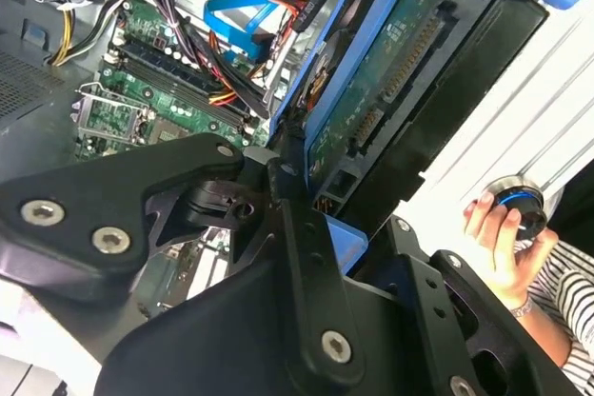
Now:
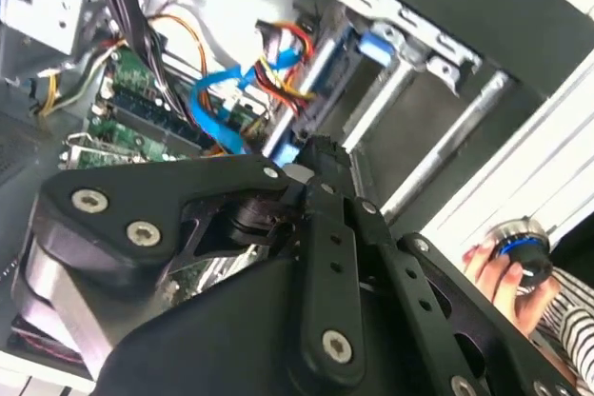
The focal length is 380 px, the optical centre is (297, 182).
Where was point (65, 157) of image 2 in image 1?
[77, 107]
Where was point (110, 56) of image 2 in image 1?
[122, 5]
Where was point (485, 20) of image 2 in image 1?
out of view
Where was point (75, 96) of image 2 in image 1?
[87, 46]
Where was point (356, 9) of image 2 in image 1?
out of view
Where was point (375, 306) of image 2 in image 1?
on the gripper
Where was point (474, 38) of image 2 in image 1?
out of view
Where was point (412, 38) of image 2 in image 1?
out of view
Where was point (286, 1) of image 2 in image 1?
out of view
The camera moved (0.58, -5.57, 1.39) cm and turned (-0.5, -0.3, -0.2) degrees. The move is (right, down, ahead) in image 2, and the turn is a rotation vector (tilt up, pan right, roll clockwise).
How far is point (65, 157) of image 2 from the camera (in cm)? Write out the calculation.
In image 1: (77, 107)
Lens distortion: small
Corrected for the turn = (77, 107) rotated by (0.5, 0.3, 0.2) degrees = (80, 103)
Shift in y = 103 - 157 = -54 px
Pixels from centre = 103 - 182 = -79 px
Depth = (focal length * move down - pixels from centre * move ahead) / shift = (380 * (-5.57) - (-79) * 1.39) / (-54) = (-2116.6 - (-109.81)) / (-54) = -2006.79 / (-54) = 37.2 cm
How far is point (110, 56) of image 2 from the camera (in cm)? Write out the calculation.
In image 1: (122, 5)
Lens distortion: small
Corrected for the turn = (122, 5) rotated by (0.5, 0.3, 0.2) degrees = (124, 1)
Shift in y = 1 - 56 = -55 px
Pixels from centre = 1 - 182 = -181 px
Depth = (focal length * move down - pixels from centre * move ahead) / shift = (380 * (-5.57) - (-181) * 1.39) / (-55) = (-2116.6 - (-251.59)) / (-55) = -1865.01 / (-55) = 33.9 cm
